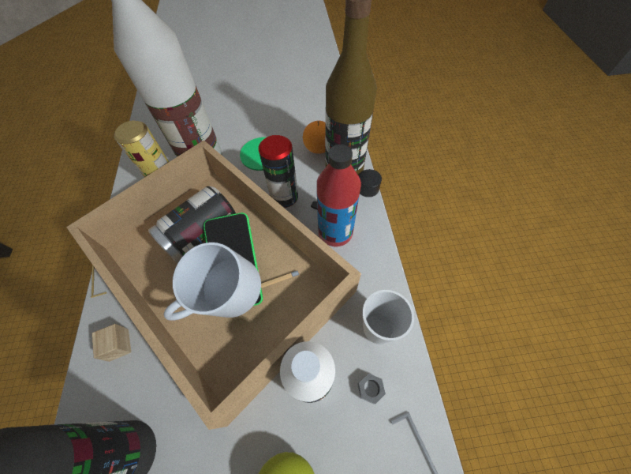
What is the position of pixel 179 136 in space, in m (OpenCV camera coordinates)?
(-0.240, -0.177, 0.539)

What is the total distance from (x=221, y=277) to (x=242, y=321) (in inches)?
3.00

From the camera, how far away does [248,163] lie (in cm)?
62.8

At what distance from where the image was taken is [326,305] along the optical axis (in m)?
0.405

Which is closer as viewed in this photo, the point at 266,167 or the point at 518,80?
the point at 266,167

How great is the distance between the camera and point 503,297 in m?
1.303

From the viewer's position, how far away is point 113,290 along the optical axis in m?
0.423

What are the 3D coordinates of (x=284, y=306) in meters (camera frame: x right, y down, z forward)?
(-0.049, 0.108, 0.480)

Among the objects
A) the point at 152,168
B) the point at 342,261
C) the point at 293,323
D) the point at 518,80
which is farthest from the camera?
the point at 518,80

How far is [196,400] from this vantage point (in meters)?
0.354

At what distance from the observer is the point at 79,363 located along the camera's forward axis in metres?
0.449

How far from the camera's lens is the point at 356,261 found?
1.699 ft

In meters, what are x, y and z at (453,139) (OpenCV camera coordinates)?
(0.801, -0.564, 1.766)

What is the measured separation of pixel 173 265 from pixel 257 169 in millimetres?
243

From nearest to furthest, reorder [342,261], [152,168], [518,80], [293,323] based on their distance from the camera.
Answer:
1. [342,261]
2. [293,323]
3. [152,168]
4. [518,80]

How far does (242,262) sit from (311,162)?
0.318 metres

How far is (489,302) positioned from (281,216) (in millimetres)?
1172

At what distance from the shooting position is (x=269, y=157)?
1.513ft

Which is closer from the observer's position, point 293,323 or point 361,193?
point 293,323

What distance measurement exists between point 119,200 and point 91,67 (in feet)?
7.994

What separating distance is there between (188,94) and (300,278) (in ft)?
1.146

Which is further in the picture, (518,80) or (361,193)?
(518,80)

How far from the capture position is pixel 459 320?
49.60 inches
